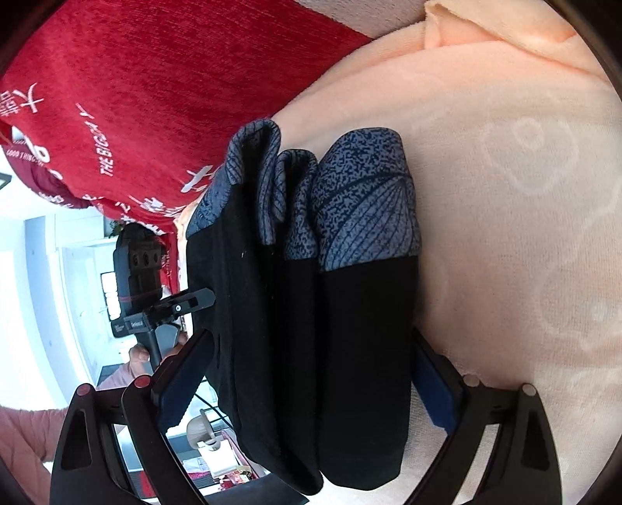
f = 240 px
In this picture, how far from the camera is the spot at (345,329)? A rough figure will do.
=> Its depth is about 4 in.
What's the range from the camera to the spot at (369,209)? A rough figure will do.
=> About 4 in from the camera.
What is the distance between the camera and the spot at (462,253)? A rough figure will do.
=> It's 4 in away.
